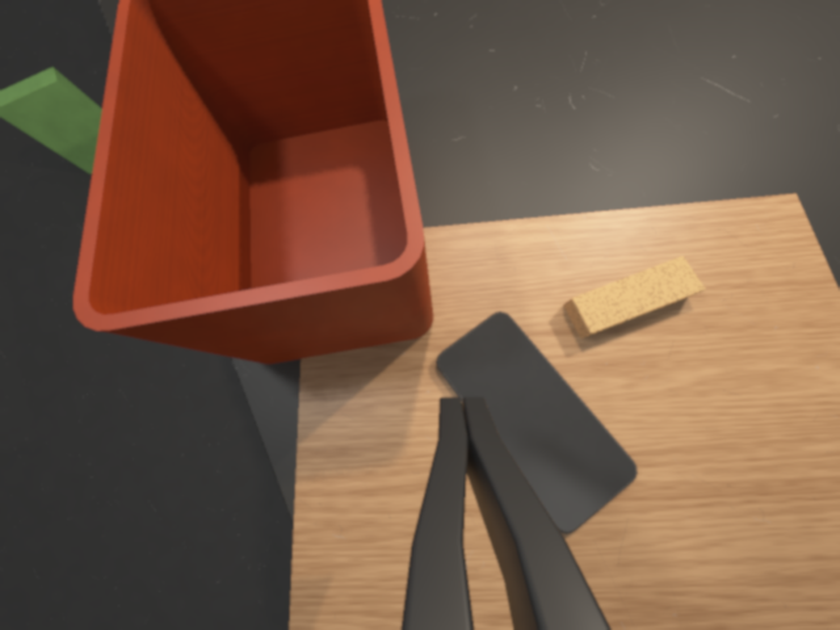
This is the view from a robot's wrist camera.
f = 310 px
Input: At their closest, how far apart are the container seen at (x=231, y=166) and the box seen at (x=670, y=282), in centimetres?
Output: approximately 10 centimetres
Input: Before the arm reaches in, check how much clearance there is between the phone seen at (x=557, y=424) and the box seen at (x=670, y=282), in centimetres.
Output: approximately 3 centimetres
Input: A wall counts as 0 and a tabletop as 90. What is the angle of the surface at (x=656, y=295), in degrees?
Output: approximately 90 deg
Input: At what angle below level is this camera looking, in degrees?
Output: approximately 74 deg
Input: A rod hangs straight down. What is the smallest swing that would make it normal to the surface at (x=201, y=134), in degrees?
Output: approximately 90 deg
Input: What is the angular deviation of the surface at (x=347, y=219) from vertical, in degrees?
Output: approximately 90 deg
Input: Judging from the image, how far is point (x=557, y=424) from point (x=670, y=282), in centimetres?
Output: approximately 13 centimetres
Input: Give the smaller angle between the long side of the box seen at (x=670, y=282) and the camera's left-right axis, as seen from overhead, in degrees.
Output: approximately 20 deg
